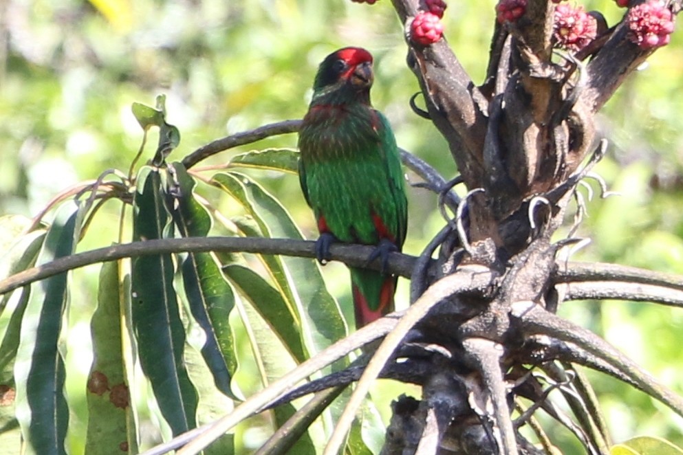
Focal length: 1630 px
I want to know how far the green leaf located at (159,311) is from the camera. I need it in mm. 1052 mm
